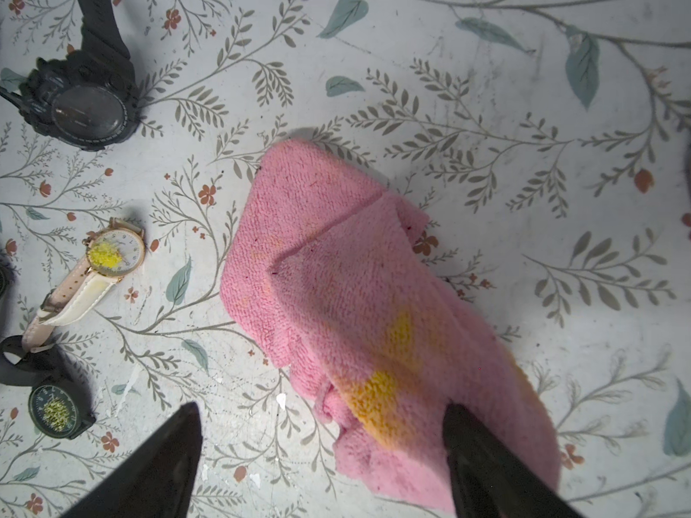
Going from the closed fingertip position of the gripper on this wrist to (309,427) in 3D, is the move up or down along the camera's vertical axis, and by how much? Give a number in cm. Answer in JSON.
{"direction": "down", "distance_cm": 4.8}

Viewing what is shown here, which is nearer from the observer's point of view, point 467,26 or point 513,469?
point 513,469

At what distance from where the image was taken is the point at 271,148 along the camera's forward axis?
16.6 centimetres

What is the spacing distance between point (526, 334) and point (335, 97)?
0.165m

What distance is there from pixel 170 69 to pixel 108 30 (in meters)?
0.038

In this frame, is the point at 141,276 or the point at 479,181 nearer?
the point at 479,181

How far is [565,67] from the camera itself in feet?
0.519

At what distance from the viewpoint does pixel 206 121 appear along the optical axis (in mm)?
186

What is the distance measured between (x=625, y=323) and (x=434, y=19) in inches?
7.14

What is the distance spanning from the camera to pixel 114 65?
16.5cm

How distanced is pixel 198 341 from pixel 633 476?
0.823 ft

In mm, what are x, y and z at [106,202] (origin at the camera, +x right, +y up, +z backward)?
(-172, 38, -197)

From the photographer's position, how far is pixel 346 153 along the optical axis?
17.5 centimetres

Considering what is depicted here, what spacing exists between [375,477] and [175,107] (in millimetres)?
230

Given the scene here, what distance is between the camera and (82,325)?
0.202 m

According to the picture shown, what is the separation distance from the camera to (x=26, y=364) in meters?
0.192

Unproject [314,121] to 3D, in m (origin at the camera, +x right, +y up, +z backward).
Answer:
(-0.020, 0.079, -0.177)

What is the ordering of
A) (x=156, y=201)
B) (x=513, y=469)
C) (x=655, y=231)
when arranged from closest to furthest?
(x=513, y=469), (x=655, y=231), (x=156, y=201)

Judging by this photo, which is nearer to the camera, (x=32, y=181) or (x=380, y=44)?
(x=380, y=44)

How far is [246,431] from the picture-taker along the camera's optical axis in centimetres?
18.6

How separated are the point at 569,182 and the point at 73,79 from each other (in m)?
0.273

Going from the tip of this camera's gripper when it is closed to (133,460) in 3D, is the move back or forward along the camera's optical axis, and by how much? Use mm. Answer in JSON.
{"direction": "back", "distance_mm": 28}

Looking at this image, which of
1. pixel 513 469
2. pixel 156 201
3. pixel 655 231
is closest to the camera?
pixel 513 469

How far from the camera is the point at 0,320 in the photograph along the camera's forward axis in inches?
8.37

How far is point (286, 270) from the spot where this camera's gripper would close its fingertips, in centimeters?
7.8

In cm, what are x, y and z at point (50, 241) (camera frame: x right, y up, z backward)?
(-22.3, 1.2, -20.4)

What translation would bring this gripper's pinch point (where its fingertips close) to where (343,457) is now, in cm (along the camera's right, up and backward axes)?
(0.5, -3.6, -4.0)
